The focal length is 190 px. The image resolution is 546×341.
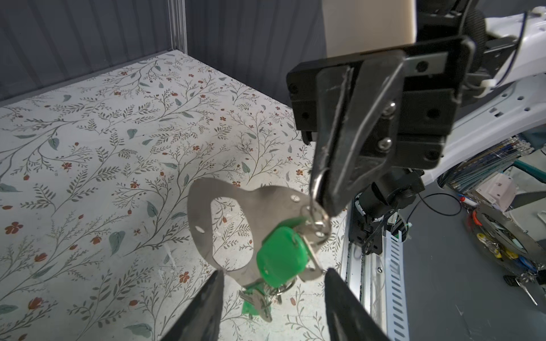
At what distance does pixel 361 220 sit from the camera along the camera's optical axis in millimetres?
426

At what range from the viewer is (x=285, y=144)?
0.531 meters

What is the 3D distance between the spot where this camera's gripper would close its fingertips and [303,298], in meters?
0.261

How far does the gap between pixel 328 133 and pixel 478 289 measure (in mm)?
581

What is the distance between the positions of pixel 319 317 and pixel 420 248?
301mm

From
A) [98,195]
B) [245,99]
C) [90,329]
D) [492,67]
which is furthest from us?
[245,99]

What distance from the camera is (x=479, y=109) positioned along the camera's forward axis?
0.314 meters

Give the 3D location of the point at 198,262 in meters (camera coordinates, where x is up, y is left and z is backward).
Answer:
(-0.133, 0.116, -0.298)

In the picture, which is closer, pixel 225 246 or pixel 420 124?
pixel 420 124

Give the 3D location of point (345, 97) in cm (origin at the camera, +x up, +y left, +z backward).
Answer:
(3.7, -3.9, -10.3)

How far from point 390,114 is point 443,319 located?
448mm

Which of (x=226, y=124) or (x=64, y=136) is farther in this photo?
(x=226, y=124)

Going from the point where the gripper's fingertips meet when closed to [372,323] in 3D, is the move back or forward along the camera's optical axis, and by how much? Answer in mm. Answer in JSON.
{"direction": "back", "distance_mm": 31}

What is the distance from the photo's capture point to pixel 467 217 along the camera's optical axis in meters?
0.554

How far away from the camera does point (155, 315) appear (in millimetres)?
247

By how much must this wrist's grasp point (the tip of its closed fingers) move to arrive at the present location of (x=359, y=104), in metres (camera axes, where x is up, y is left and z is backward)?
(0.081, -0.043, 0.000)

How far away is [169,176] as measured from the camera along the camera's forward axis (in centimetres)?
37.4

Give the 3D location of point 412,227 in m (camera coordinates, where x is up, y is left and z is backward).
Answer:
(-0.131, -0.344, -0.472)

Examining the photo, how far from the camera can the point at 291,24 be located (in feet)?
1.831

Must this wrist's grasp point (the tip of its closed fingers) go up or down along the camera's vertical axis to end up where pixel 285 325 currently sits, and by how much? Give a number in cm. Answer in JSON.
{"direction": "down", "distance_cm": 16.0}

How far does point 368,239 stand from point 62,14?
0.796 meters

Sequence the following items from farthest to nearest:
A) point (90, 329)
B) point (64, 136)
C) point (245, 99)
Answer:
point (245, 99)
point (64, 136)
point (90, 329)

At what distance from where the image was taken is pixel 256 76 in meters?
0.697

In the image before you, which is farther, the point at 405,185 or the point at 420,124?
the point at 405,185

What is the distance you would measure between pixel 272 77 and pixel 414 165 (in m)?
0.635

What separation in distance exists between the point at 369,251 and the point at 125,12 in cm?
83.4

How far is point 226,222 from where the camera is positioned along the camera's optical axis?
13.76 inches
